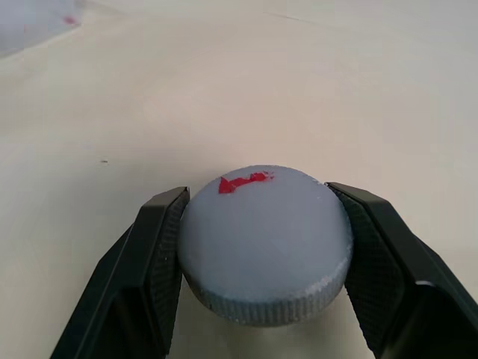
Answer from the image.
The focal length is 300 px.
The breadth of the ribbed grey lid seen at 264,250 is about forty-four millimetres.
